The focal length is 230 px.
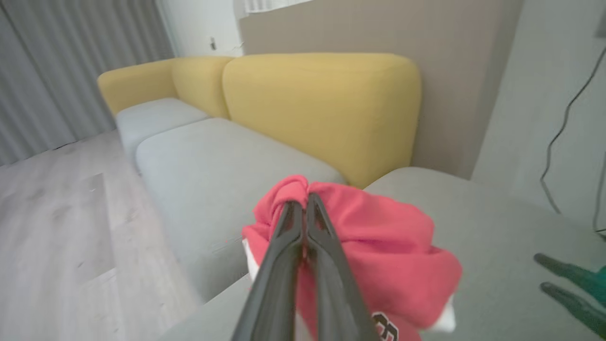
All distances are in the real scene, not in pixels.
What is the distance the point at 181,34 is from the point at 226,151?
7.778 ft

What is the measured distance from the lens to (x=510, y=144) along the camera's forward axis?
886 millimetres

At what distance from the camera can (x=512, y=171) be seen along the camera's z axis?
3.016 feet

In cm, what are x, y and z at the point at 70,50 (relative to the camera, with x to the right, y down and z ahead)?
(-259.6, -145.1, 242.3)

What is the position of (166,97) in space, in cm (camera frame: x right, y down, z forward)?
(-141.8, -86.6, 238.5)

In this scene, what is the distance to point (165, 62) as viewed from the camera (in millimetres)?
2346

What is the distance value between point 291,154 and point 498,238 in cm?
70.0

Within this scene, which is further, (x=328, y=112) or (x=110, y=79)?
(x=110, y=79)

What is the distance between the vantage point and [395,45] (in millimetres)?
855

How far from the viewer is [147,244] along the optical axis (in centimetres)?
111.6

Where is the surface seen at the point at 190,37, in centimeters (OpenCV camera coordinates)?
(-117.6, -150.2, 237.8)

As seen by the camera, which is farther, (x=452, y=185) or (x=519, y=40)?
(x=519, y=40)

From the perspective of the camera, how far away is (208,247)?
0.603 metres

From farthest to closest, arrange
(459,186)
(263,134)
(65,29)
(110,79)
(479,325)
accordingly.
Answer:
(65,29) → (110,79) → (263,134) → (459,186) → (479,325)

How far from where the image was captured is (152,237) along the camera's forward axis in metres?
1.152

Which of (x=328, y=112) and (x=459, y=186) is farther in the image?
(x=328, y=112)

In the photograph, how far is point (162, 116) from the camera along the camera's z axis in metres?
1.683

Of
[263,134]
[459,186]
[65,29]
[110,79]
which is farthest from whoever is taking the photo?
[65,29]

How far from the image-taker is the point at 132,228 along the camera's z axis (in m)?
1.225

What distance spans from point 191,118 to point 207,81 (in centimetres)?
28.2

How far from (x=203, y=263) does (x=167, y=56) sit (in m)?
3.487

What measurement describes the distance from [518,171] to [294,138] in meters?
0.942

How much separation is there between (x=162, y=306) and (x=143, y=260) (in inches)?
11.78
